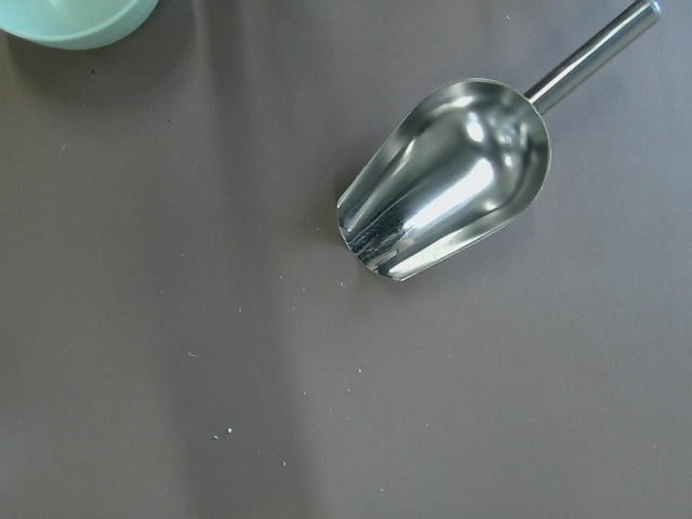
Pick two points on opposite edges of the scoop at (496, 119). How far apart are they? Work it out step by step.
Actual size ≈ 7.9 cm
Endpoints: (460, 82), (547, 170)
Size in the image = √((547 - 460)² + (170 - 82)²) = 124 px
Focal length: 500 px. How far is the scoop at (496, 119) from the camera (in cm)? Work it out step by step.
Depth = focal length · actual size / size in the image = 500 · 7.9 / 124 = 31.9 cm
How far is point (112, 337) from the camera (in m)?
0.36
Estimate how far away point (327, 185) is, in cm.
35.6
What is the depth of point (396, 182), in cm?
33.3
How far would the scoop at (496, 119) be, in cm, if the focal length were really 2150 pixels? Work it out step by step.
Depth = focal length · actual size / size in the image = 2150 · 7.9 / 124 = 137.0 cm
